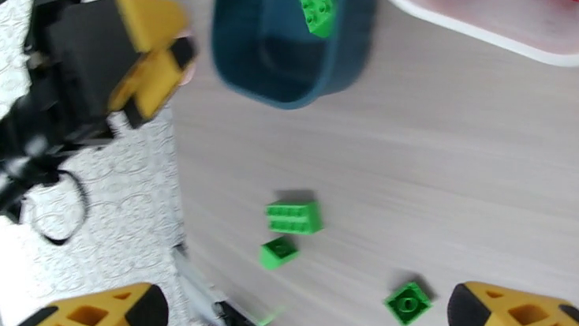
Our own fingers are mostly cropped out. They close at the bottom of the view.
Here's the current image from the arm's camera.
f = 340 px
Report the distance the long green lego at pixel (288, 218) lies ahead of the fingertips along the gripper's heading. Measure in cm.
21.5 cm

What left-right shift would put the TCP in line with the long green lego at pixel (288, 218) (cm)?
left 3.0 cm

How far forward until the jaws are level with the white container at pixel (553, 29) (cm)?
12.1 cm

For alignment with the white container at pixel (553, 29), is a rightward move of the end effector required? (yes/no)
yes

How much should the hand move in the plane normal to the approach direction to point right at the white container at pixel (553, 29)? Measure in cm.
right 15.4 cm and up 7.6 cm

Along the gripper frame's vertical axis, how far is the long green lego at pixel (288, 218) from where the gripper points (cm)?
down 14.4 cm

